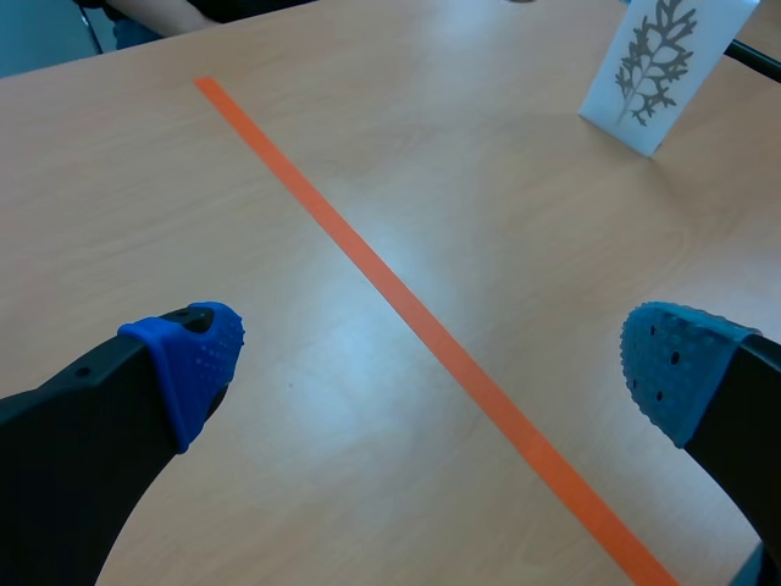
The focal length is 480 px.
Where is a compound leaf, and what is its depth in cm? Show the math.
Location: (659, 67)
Opposite edges: (628, 54), (686, 73)
Size in the image = sqrt((686 - 628)**2 + (73 - 54)**2) = 61 px
Real size ~ 5.5 cm
Distance from the camera = focal length * real size / size in the image = 480 * 5.5 / 61 = 43.3 cm
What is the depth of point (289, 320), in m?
0.340
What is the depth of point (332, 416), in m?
0.302
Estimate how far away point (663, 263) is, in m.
0.401
